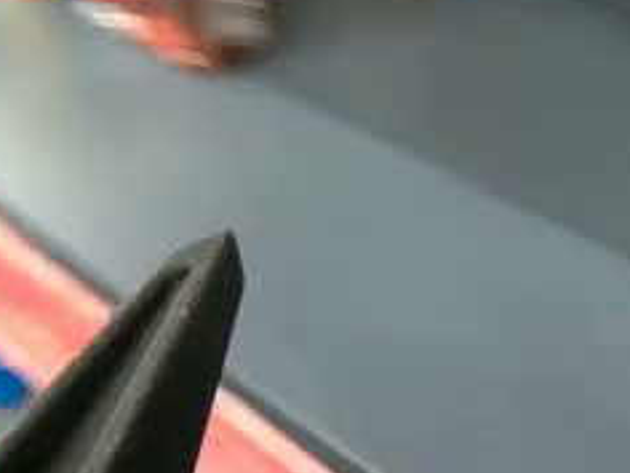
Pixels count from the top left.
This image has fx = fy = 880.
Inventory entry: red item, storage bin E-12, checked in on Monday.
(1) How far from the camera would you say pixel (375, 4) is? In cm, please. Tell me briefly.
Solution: About 47.6 cm.
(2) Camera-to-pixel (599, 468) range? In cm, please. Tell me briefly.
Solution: Maybe 22.4 cm.
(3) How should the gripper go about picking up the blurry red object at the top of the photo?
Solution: Move closer for a clearer view first, then grip it gently, since its shape and material are unclear.
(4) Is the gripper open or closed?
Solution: I can't tell, because only one dark finger of it is in view.
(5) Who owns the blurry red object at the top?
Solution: The photo can't show that.
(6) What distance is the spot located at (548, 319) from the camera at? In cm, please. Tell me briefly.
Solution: I'd estimate 27.3 cm.
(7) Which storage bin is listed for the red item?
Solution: Bin E-12.
